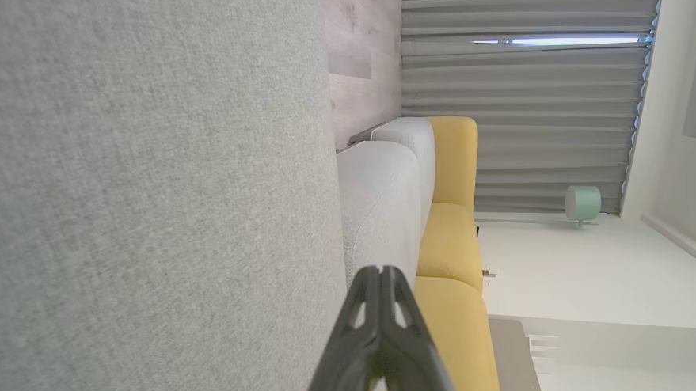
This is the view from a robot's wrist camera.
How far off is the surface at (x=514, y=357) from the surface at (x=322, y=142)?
about 162.8cm

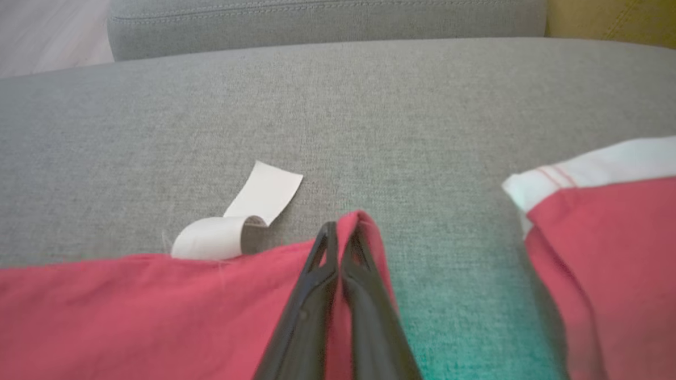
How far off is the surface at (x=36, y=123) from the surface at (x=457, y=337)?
about 26.6cm

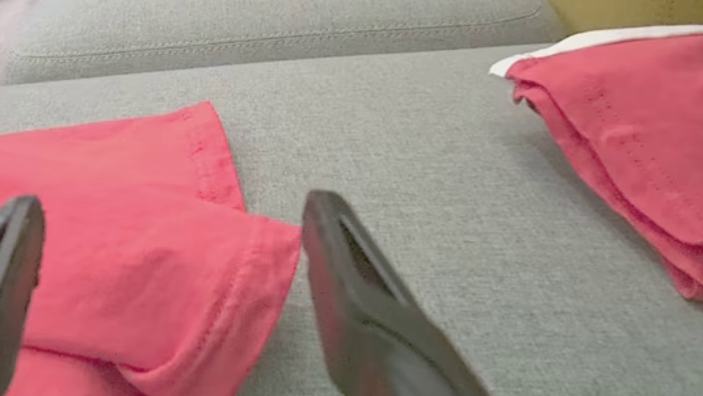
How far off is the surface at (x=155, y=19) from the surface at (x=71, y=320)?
about 47.4cm

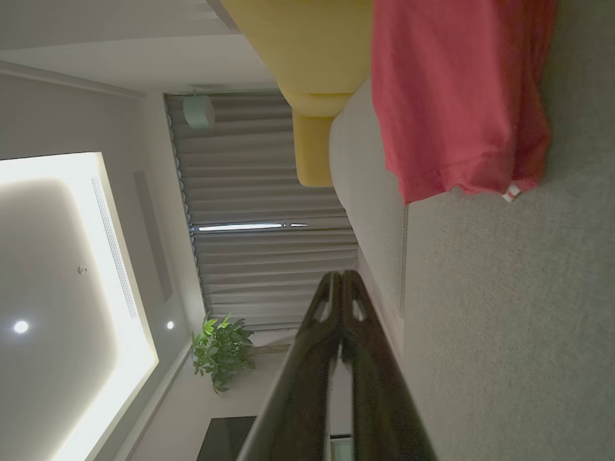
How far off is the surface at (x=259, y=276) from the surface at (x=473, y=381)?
about 396.7cm

